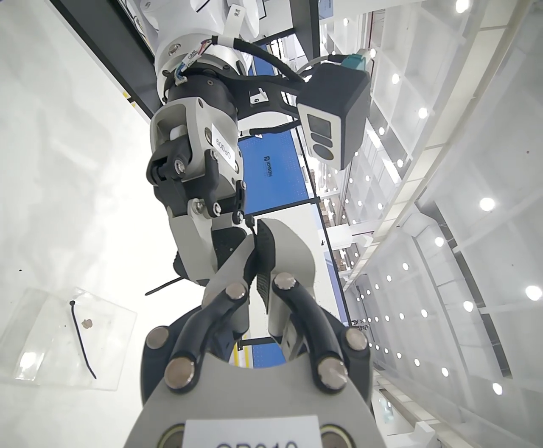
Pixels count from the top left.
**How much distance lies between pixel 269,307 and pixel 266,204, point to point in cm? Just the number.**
216

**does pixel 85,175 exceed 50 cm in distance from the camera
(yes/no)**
No.

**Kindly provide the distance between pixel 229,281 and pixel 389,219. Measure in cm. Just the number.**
491

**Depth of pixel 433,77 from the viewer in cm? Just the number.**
257

